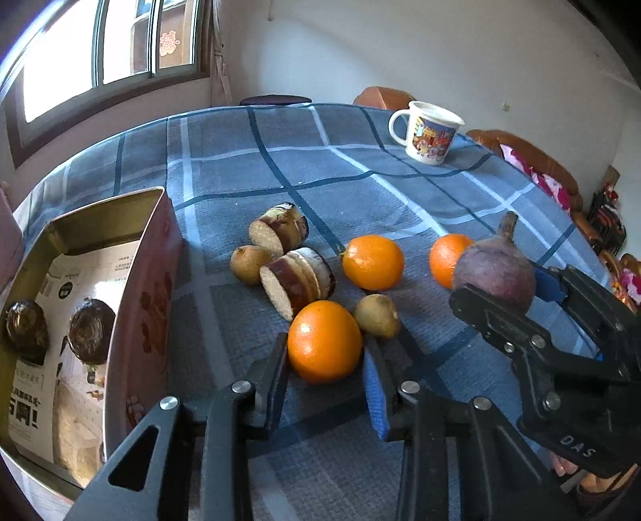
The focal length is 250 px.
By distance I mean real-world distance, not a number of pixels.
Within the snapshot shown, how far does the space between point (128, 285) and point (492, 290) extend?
0.545ft

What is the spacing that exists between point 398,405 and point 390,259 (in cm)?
9.2

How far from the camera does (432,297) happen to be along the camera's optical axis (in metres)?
0.164

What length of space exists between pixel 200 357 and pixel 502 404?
184 millimetres

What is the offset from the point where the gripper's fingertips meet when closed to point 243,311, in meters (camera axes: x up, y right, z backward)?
(0.014, -0.046, -0.008)

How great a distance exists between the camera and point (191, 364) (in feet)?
0.366

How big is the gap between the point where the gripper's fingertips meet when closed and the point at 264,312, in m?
0.038

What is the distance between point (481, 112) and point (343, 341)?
2891mm

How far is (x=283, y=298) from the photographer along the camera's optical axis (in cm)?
12.4

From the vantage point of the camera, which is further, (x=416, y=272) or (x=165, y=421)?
(x=416, y=272)

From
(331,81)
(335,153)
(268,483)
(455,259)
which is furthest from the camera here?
(331,81)

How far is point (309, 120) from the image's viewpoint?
335mm

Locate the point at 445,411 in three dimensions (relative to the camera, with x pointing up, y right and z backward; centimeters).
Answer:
(-4.6, 4.1, -6.7)

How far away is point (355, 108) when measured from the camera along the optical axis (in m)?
0.368

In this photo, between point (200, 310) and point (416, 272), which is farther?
point (416, 272)

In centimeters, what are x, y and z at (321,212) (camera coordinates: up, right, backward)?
(5.8, -0.2, -21.8)

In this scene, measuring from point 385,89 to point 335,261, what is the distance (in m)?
1.507

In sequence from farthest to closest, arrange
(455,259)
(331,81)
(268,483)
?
(331,81)
(455,259)
(268,483)

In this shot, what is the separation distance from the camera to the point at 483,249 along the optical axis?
10.2 centimetres

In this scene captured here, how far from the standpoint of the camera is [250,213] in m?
0.205

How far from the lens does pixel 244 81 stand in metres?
1.778

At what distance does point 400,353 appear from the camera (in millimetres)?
133

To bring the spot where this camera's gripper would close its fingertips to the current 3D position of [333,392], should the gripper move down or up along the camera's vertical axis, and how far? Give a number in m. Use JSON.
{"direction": "down", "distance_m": 0.023}

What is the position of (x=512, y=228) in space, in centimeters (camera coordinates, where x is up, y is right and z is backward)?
(2.4, 9.4, -9.4)

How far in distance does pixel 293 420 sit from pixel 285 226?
0.113m

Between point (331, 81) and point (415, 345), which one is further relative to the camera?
point (331, 81)

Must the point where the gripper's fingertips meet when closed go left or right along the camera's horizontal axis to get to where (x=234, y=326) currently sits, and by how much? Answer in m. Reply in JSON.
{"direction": "left", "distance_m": 0.050}
